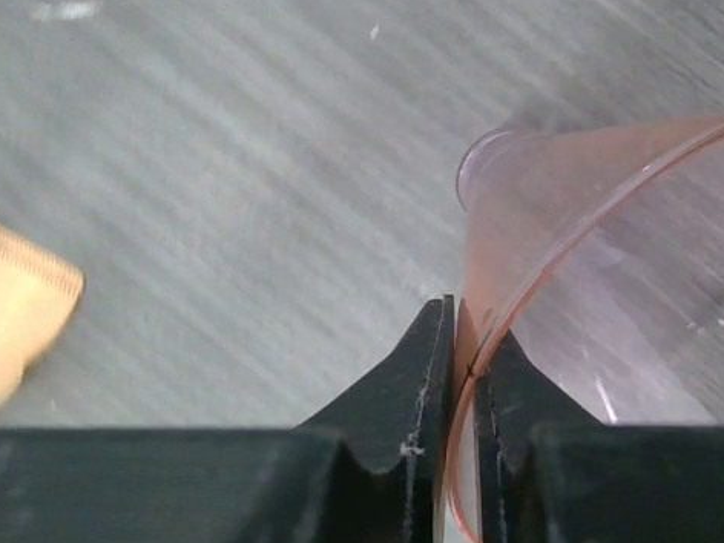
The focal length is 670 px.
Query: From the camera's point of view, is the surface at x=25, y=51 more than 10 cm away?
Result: yep
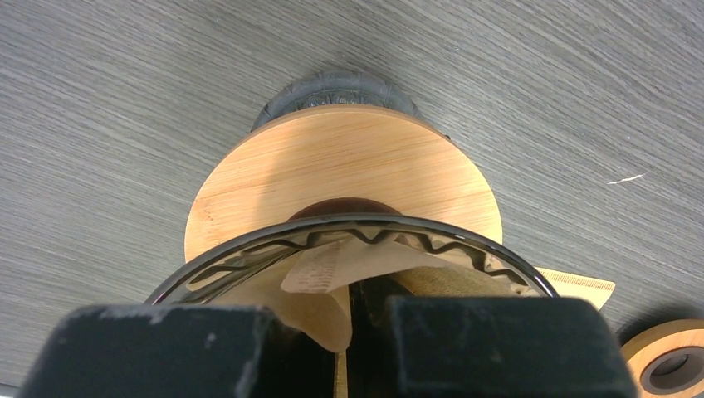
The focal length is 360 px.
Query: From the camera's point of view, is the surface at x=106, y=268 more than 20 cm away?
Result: yep
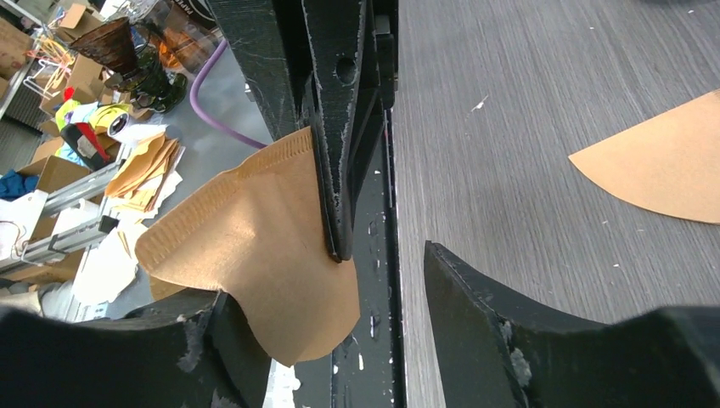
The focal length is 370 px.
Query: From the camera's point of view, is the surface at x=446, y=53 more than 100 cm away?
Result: nope
